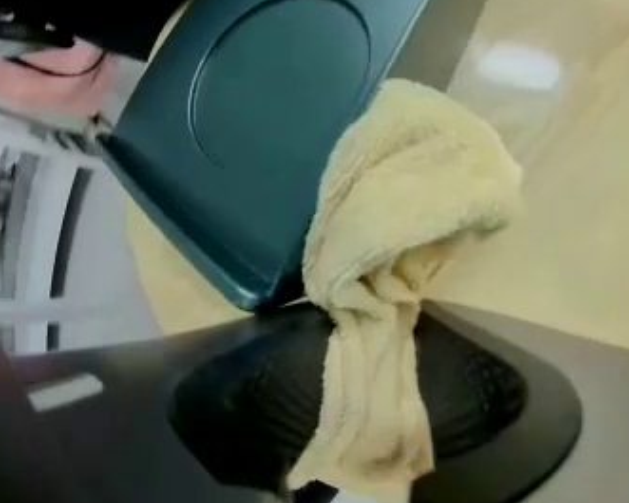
Point <599, 82> lies at roughly 97 mm from the camera.
From point <531, 99> to point <500, 114> it is 23 mm.
The camera sees point <571, 0> at a depth of 92 mm.
The segment joining point <599, 82> and point <584, 308> has a length of 139 mm.
As the crow flies, point <574, 190> to point <624, 194> is 32 mm.
Looking through the camera, point <624, 194> is about 101 mm away.
